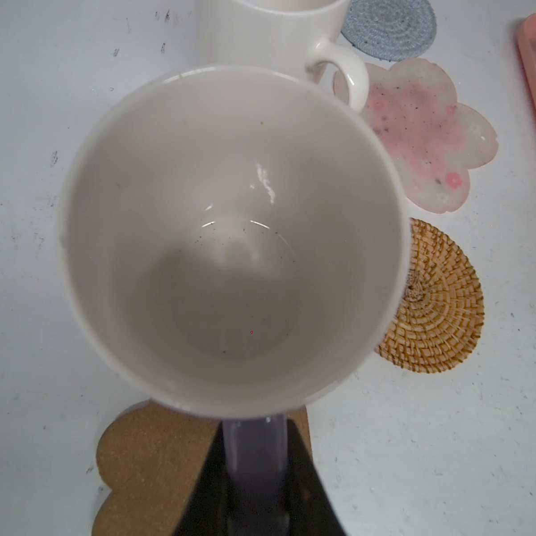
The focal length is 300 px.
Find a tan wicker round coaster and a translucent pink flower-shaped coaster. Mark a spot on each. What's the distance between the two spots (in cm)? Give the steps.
Tan wicker round coaster: pixel (433, 332), depth ≈ 20.8 cm
Translucent pink flower-shaped coaster: pixel (437, 136), depth ≈ 26.7 cm
Gap in the image plane ≈ 15.3 cm
Depth gap = 26.7 - 20.8 = 5.9 cm
Straight-line distance = sqrt(gap in the image plane^2 + depth gap^2) = sqrt(15.3^2 + 5.9^2) = 16.4 cm
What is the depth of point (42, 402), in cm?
17.4
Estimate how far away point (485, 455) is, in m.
0.192
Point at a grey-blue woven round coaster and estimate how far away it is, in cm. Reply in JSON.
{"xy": [389, 28], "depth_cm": 30.0}
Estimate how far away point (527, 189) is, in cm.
26.2
